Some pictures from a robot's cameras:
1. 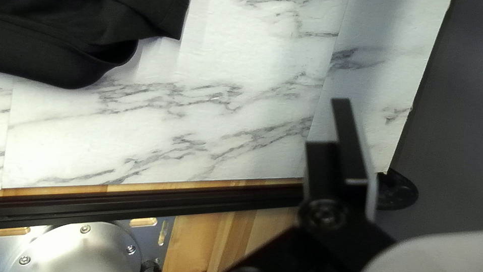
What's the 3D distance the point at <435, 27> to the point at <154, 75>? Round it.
35 centimetres

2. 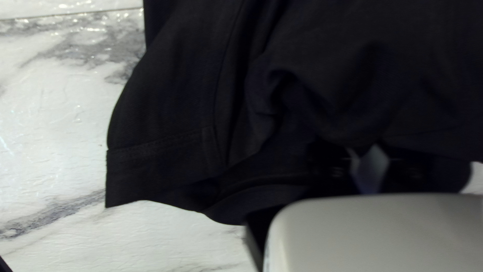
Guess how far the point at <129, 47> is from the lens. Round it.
16 centimetres

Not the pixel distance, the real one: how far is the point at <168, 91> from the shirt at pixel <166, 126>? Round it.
2 centimetres

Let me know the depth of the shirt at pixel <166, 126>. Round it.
15 centimetres

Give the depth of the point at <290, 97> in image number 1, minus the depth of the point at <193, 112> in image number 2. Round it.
41 centimetres

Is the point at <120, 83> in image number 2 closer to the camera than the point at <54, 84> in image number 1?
yes

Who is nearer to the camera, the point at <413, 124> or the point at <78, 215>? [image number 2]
the point at <413, 124>

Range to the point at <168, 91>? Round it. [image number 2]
15 centimetres

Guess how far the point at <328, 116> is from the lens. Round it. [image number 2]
14 centimetres

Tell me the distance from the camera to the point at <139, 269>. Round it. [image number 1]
48 centimetres

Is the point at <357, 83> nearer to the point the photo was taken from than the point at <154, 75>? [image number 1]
no

